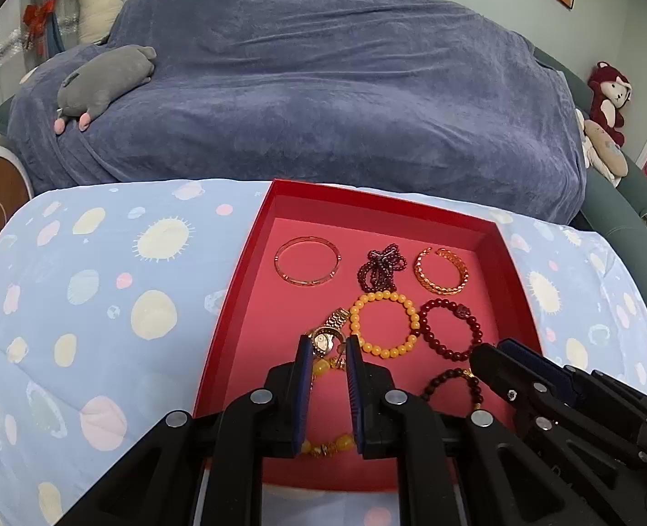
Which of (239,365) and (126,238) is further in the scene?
(126,238)

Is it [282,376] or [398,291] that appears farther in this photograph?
[398,291]

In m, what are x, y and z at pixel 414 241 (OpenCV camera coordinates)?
(0.098, -0.024, 0.293)

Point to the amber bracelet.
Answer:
(328, 448)

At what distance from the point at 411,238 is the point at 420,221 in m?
0.023

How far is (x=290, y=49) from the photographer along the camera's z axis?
801mm

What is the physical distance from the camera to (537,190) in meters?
0.762

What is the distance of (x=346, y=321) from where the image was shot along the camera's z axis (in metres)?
0.224

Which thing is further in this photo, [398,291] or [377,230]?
[377,230]

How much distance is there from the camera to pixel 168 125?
0.612 meters

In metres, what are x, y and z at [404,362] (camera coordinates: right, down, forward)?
(0.064, 0.078, 0.206)

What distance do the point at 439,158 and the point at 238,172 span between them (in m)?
0.558

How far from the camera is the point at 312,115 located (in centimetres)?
65.3

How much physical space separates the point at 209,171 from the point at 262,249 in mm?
560

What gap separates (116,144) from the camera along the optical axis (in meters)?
0.600

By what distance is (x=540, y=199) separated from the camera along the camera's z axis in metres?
0.782

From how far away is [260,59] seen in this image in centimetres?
81.0
